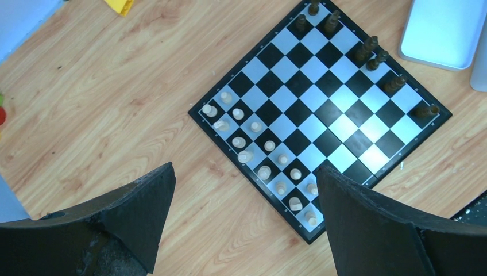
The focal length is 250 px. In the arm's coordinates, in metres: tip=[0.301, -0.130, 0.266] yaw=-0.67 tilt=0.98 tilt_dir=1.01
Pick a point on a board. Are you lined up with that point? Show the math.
Board: pixel (298, 141)
Going straight down, the gripper lands at: (269, 163)
Error right in the picture ≈ 0.045 m
Error up in the picture ≈ 0.035 m
Picture right, in the arm's axes = (cos(yaw), sin(yaw)) = (cos(-0.67), sin(-0.67)) = (0.784, -0.621)
Picture up, in the arm's axes = (-sin(yaw), cos(yaw)) = (0.621, 0.784)
Move = error right × picture right + error up × picture up = 0.045 × (0.784, -0.621) + 0.035 × (0.621, 0.784) = (0.057, -0.001) m
Target = tip + move = (0.301, -0.130) + (0.057, -0.001) = (0.358, -0.131) m
Distance to move = √(0.057² + (-0.001)²) = 0.057 m
Lined up (within 0.02 m)? 0.057 ≥ 0.02, so no
